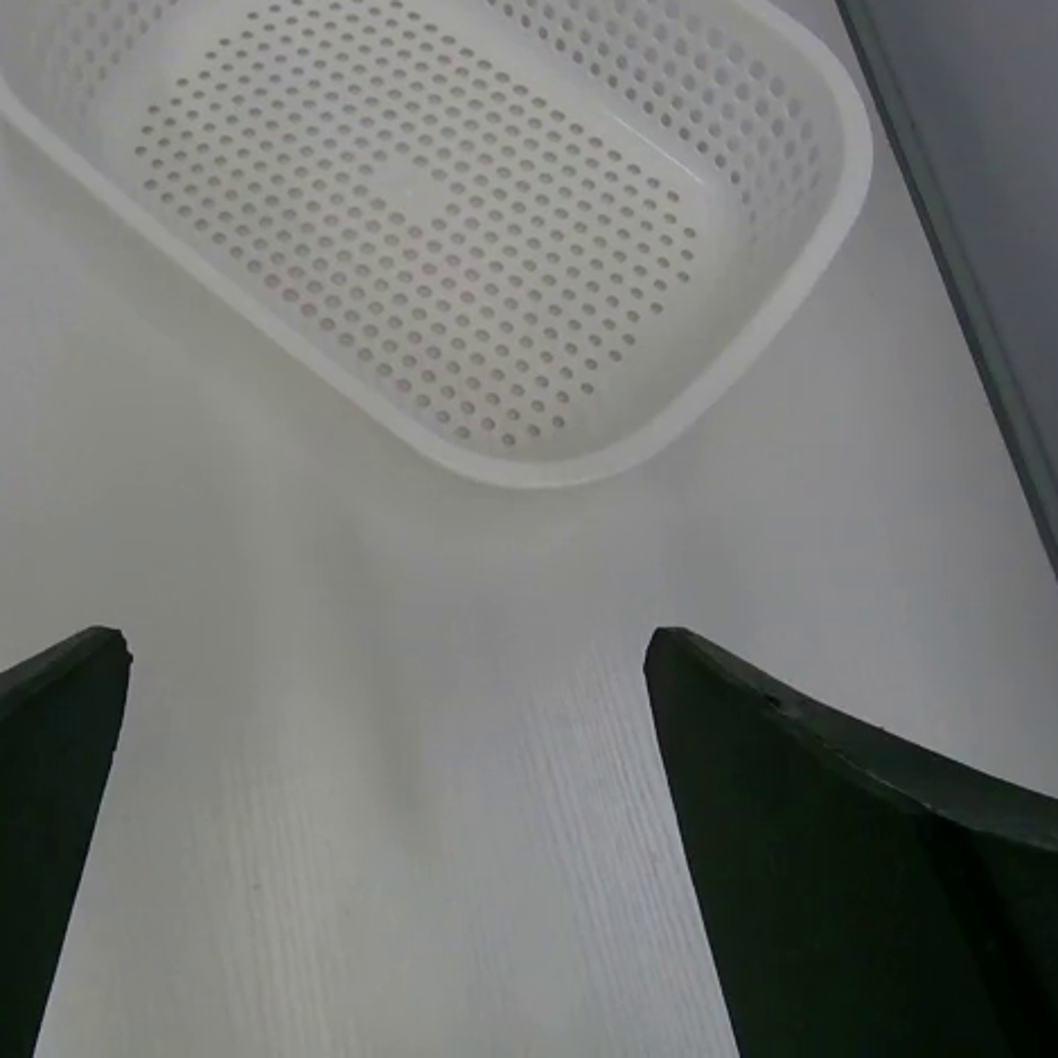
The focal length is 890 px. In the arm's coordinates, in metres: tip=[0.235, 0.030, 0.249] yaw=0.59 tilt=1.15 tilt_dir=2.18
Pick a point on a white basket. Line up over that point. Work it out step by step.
White basket: at (529, 206)
Going straight down, the gripper lands at: (414, 725)
Error right in the picture ≈ 0.055 m
Error up in the picture ≈ 0.246 m
Picture right, in the arm's axes = (cos(yaw), sin(yaw)) = (cos(0.59), sin(0.59)) = (0.831, 0.556)
Picture up, in the arm's axes = (-sin(yaw), cos(yaw)) = (-0.556, 0.831)
Move = error right × picture right + error up × picture up = 0.055 × (0.831, 0.556) + 0.246 × (-0.556, 0.831) = (-0.091, 0.235) m
Target = tip + move = (0.235, 0.030) + (-0.091, 0.235) = (0.144, 0.265) m
Distance to move = √((-0.091)² + 0.235²) = 0.252 m
Lined up already (within 0.02 m)? 0.252 ≥ 0.02, so no
